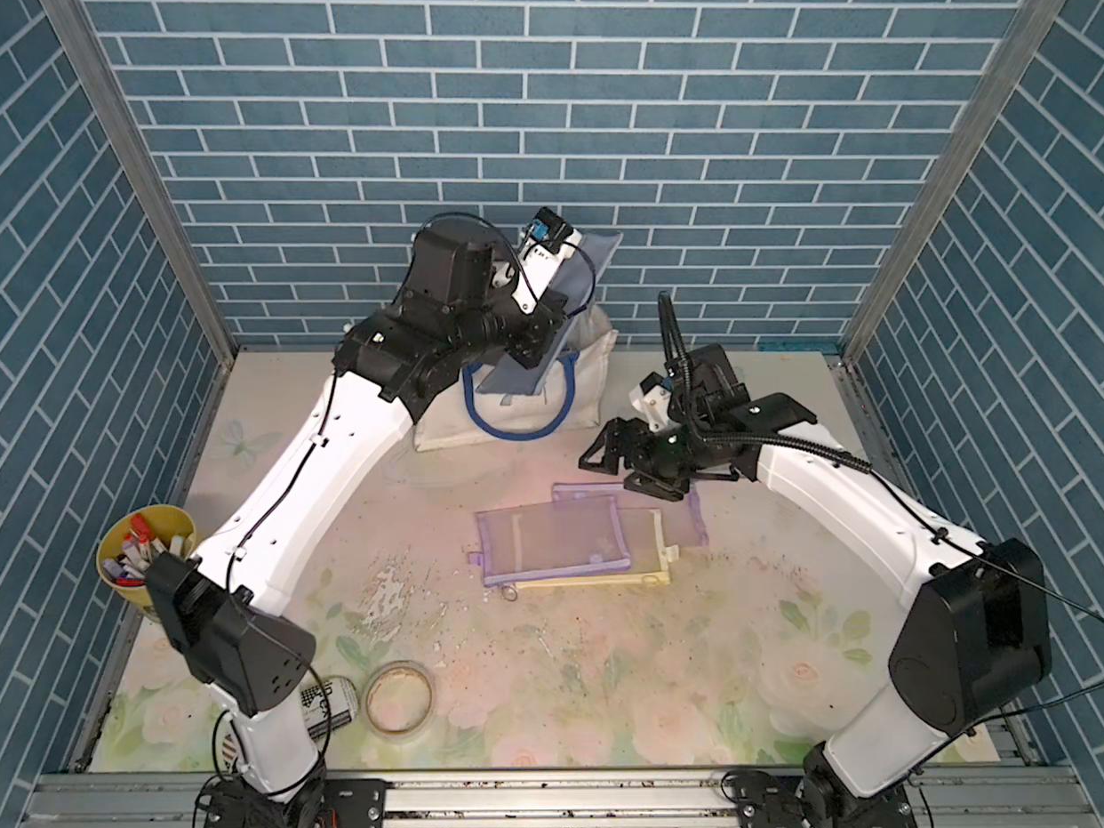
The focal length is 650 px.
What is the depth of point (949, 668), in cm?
45.5
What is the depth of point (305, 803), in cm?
65.5
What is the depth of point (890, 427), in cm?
117.0
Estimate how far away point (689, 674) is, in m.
0.86
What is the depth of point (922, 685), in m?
0.48
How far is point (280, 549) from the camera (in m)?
0.46
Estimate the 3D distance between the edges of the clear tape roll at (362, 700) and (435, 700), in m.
0.09
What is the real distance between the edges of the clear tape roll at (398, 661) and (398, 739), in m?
0.09
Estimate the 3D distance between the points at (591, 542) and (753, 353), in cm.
55.8
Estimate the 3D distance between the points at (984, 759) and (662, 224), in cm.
83.9
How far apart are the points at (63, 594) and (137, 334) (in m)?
0.38
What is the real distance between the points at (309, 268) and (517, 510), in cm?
54.5
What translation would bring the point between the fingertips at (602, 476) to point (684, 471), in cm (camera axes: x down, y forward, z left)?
-1.7, -11.1, -7.8
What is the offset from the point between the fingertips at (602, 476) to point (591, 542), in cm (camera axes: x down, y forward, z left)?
11.0, 12.1, 0.0
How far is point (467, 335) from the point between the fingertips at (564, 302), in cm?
18.1
